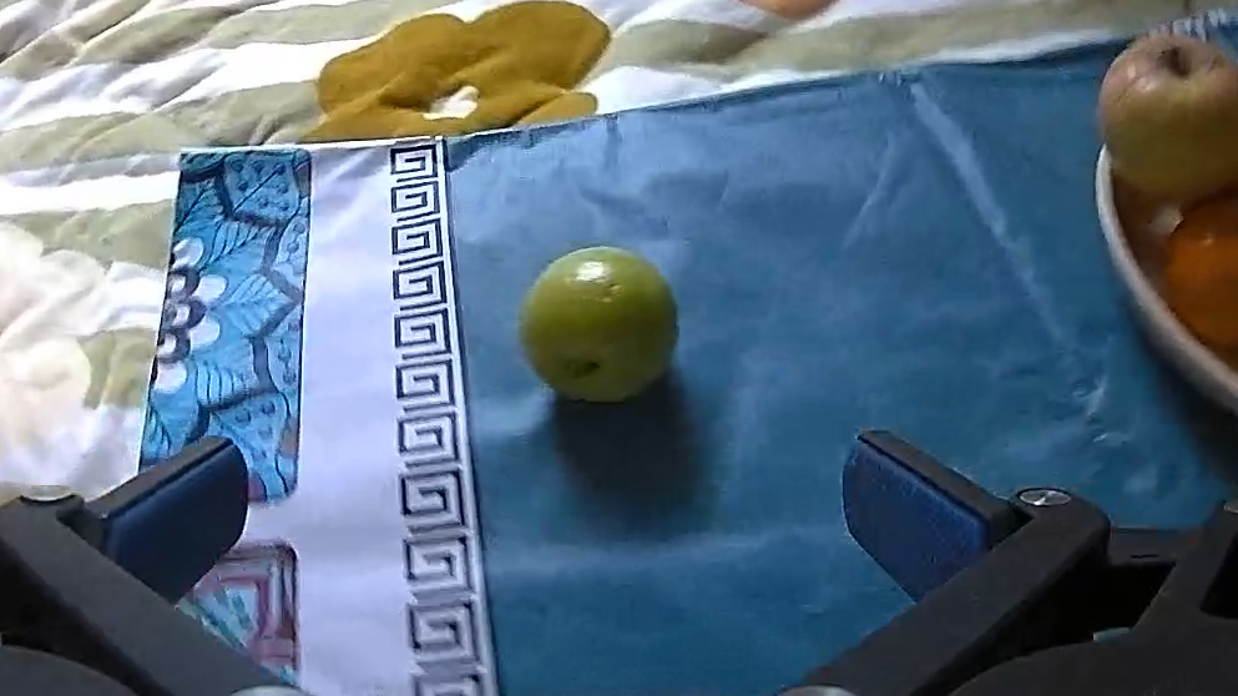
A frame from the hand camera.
Which word wrongly describes where the large yellowish apple at 1180,107 is relative to the green apple at 597,322, right or left?
Answer:
left
To stop the large yellowish apple at 1180,107 from being pushed sideways into the green apple at 597,322, which side of the large yellowish apple at 1180,107 should a stopper go on, right or left, as the camera sees it?
Answer:
left
